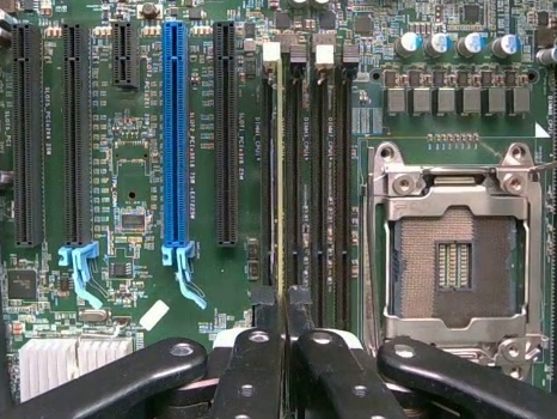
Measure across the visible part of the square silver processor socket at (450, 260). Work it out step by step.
Physical size: about 6.8 cm
Endpoints: (384, 260), (542, 260)
Apparent size = 542 - 384 = 158 px
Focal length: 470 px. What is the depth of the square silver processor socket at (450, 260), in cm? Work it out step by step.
Depth = focal length * physical size / apparent size = 470 * 6.8 / 158 = 20.2 cm
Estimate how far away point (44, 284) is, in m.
0.199
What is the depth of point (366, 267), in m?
0.199
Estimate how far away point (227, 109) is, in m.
0.195
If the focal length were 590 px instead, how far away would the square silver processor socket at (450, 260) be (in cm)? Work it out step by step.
Depth = focal length * physical size / apparent size = 590 * 6.8 / 158 = 25.4 cm
